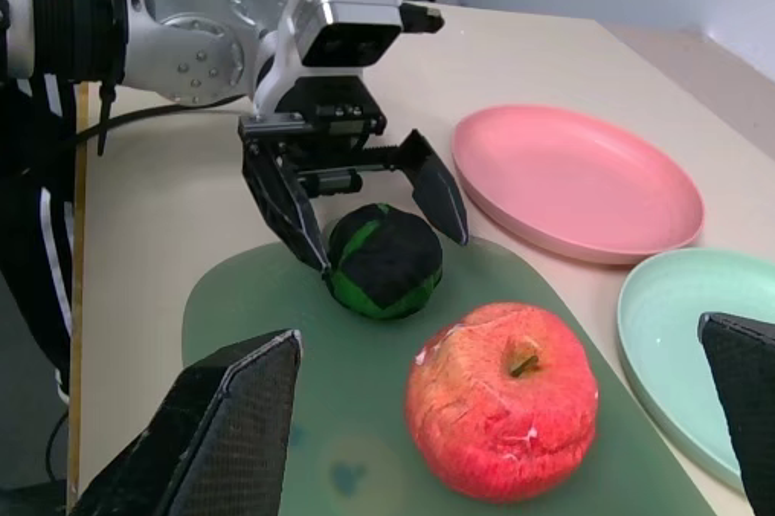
The span of the apple from edge to edge is 7.3 cm.
Relative to the camera, the apple sits at a depth of 21.3 cm.
